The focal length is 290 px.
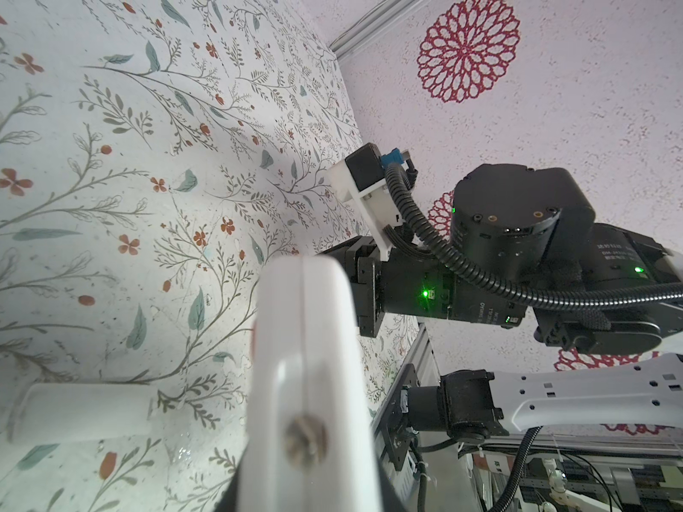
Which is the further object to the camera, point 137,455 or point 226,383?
point 226,383

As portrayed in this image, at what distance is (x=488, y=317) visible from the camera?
0.23 m

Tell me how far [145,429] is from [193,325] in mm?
67

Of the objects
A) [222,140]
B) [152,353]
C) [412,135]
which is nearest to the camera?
[152,353]

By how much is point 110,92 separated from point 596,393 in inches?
22.11

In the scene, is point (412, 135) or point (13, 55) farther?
point (412, 135)

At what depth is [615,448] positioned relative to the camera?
66.7 cm

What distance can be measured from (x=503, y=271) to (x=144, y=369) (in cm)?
23.4

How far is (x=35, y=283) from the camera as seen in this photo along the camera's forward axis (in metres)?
0.13

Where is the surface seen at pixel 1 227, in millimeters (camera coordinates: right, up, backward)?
(-173, 14, -127)

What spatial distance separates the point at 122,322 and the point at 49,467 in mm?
71

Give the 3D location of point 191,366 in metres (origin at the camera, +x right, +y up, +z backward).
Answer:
(-0.110, -0.075, -0.198)

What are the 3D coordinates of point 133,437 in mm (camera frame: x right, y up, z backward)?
(-122, -100, -157)

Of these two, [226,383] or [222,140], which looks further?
[222,140]

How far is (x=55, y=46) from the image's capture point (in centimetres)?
16.9

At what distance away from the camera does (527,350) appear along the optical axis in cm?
71.8

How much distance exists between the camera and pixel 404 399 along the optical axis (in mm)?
493

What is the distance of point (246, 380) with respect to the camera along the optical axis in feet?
0.78

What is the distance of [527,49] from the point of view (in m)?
0.65

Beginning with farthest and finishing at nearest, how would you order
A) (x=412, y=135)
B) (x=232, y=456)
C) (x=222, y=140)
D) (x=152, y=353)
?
(x=412, y=135) → (x=222, y=140) → (x=232, y=456) → (x=152, y=353)

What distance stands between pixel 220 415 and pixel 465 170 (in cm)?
71.5

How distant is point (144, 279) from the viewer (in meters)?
0.18

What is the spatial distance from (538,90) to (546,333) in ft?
2.06
